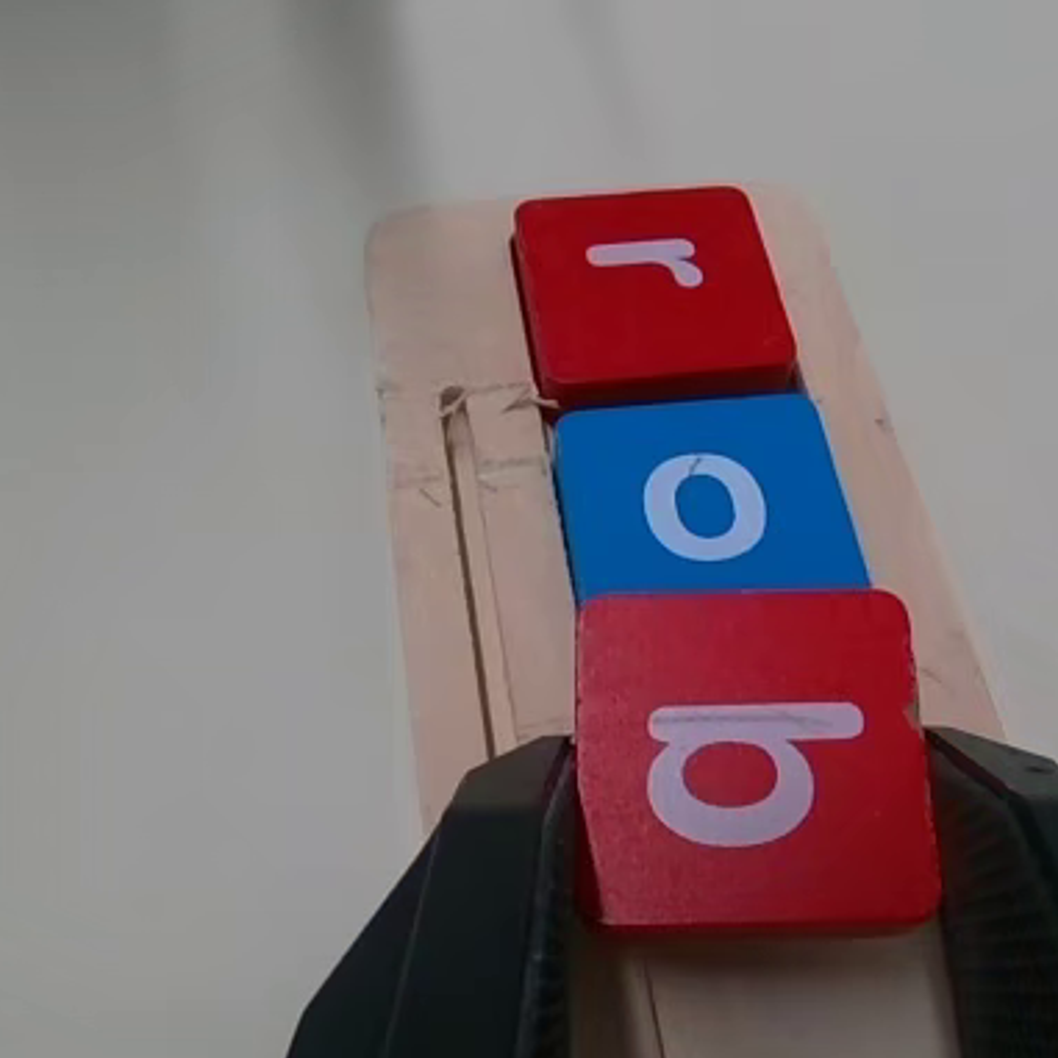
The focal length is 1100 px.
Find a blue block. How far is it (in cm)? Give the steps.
Pixel: (687, 498)
Edges: (563, 504), (840, 490)
Apparent size = √((840 − 563)² + (504 − 490)²) = 277 px
Actual size ≈ 3.2 cm
Distance = focal length × actual size / apparent size = 1100 × 3.2 / 277 = 12.7 cm
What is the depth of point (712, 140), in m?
0.17
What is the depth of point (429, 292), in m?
0.14
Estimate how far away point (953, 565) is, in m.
0.14
